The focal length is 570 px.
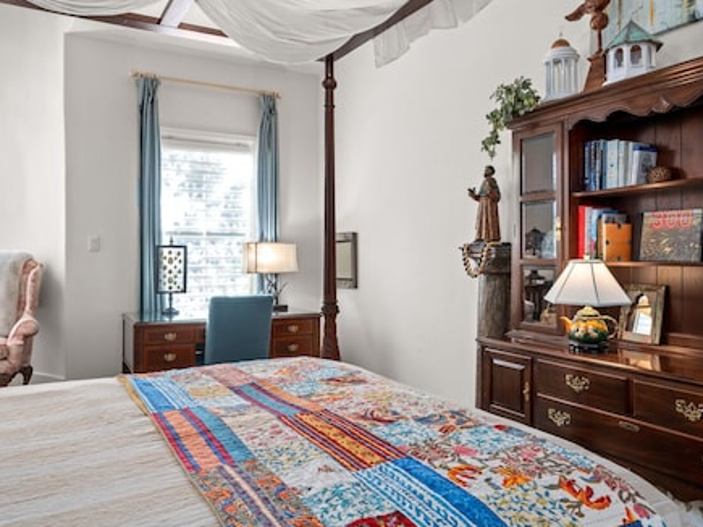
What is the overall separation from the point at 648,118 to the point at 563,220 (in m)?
0.57

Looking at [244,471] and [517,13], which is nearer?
[244,471]

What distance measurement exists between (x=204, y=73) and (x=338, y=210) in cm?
165

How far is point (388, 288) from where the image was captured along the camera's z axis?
14.8 ft

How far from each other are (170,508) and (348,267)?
3925mm

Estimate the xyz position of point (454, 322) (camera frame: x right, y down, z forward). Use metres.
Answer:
(0.68, 0.38, 3.80)

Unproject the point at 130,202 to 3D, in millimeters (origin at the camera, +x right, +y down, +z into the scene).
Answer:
(-1793, -492, 4574)

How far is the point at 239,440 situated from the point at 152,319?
288cm

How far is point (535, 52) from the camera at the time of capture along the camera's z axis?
124 inches

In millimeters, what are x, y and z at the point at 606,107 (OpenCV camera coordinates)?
(1078, -661, 2449)

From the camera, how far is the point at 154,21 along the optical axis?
248 centimetres

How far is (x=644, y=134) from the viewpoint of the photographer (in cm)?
261

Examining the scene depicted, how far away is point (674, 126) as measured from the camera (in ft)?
8.16

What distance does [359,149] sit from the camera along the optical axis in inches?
191

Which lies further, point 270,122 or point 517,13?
point 270,122

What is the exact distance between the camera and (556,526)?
3.53 ft

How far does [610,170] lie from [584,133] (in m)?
0.23

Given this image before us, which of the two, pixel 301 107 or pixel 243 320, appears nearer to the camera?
pixel 243 320

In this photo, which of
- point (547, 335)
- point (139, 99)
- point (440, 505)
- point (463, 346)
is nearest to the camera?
point (440, 505)

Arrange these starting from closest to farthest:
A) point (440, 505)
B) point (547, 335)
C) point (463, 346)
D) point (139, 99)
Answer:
1. point (440, 505)
2. point (547, 335)
3. point (463, 346)
4. point (139, 99)

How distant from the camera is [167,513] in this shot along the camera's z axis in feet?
3.46

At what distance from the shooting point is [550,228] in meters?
2.79

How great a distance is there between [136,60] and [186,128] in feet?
2.13
